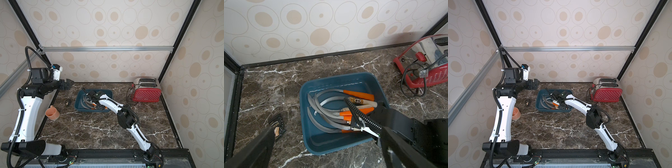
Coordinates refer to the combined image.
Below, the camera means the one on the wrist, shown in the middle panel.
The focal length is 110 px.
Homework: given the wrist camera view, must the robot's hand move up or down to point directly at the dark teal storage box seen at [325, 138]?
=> down
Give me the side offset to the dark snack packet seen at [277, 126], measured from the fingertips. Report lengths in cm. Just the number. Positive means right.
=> -18.9
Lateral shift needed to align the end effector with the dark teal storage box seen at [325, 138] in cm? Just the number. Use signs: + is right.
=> -0.9
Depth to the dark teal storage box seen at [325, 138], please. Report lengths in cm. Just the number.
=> 41.2
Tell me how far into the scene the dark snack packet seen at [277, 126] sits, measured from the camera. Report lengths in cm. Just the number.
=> 40.3
